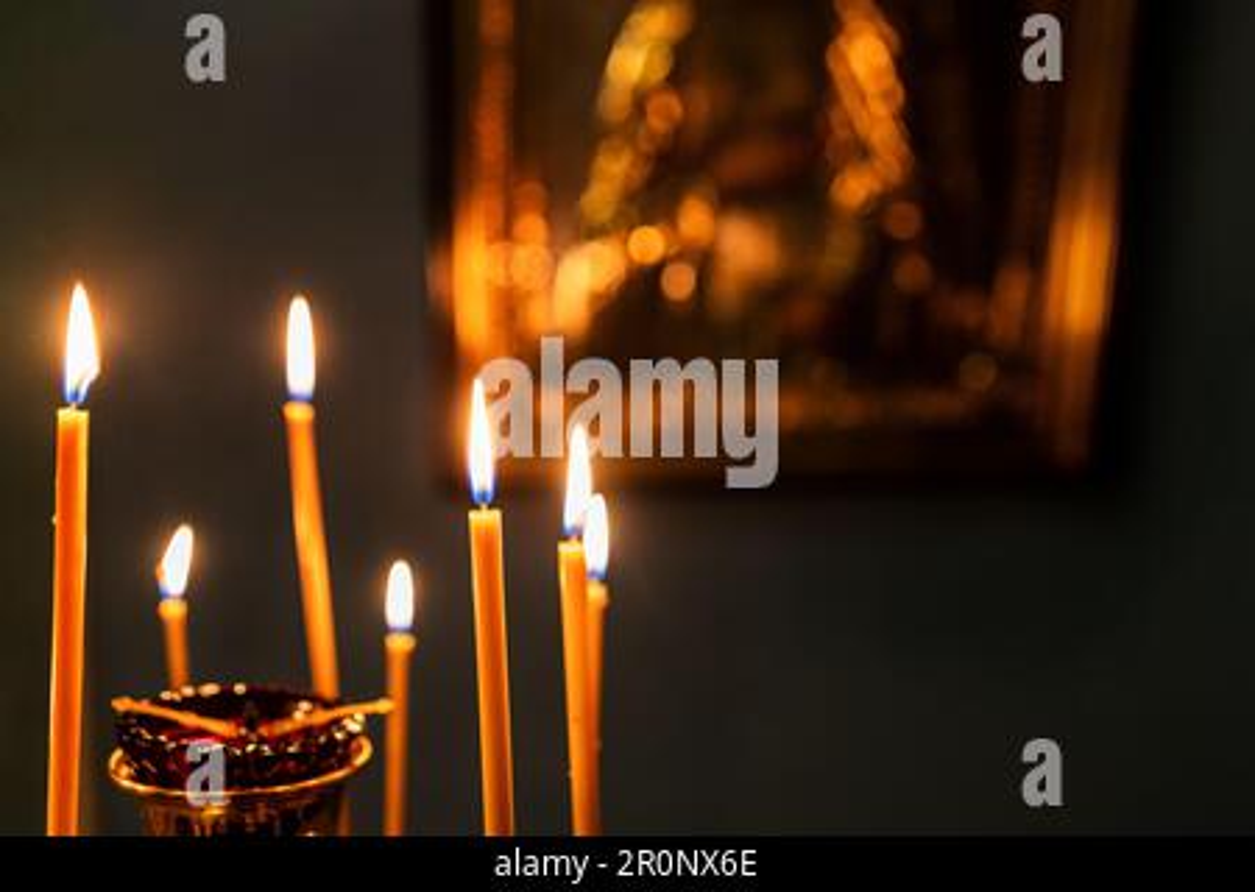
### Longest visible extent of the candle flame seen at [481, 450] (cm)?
3.0 centimetres.

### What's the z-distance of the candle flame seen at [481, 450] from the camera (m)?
0.522 metres.

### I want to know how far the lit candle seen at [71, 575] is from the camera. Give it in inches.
19.1 inches.

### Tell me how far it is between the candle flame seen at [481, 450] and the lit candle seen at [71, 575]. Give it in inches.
4.0 inches.

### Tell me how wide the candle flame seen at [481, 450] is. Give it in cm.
0.6 centimetres.

